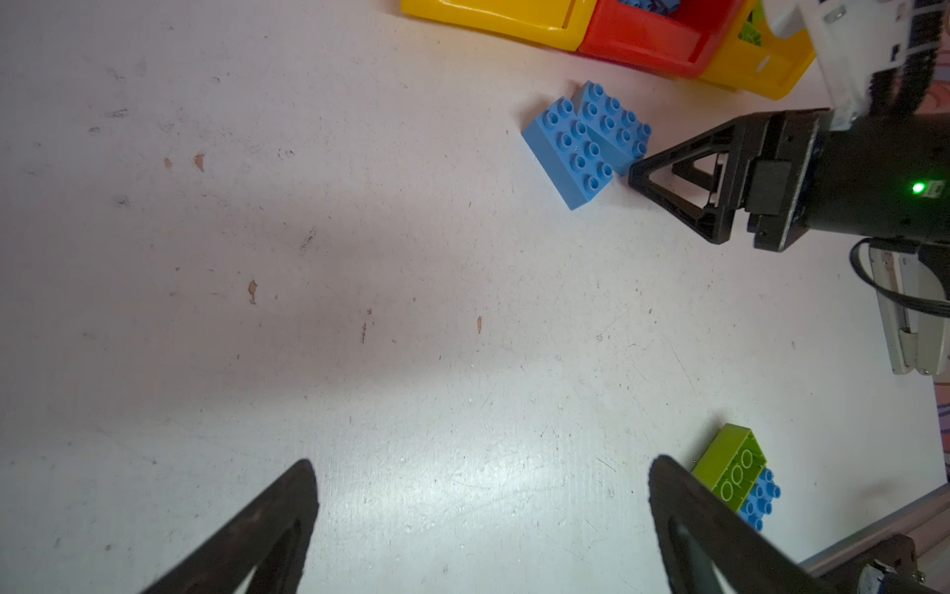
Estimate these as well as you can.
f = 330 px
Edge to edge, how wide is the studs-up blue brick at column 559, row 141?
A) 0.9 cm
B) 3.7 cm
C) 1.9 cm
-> B
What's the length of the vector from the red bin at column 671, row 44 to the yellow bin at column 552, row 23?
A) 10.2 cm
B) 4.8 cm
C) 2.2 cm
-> A
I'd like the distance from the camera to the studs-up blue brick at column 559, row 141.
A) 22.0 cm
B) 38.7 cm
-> A
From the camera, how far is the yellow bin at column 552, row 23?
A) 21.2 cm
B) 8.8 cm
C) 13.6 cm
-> A
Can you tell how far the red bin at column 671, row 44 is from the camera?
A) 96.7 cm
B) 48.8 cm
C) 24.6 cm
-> C
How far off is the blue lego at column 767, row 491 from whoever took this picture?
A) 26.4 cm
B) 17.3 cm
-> A
